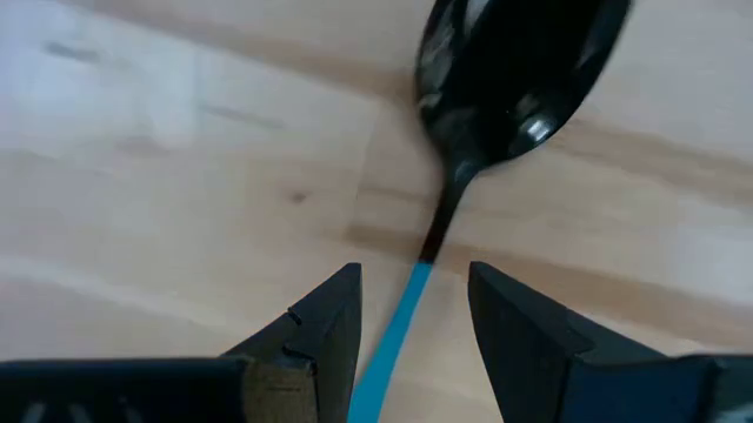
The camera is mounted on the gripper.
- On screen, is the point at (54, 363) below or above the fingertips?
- below
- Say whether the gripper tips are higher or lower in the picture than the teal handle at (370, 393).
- higher
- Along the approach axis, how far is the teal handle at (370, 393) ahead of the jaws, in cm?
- about 0.8 cm
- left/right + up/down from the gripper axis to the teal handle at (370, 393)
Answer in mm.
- left by 15 mm / down by 52 mm
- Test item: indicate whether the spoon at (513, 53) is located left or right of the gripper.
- right
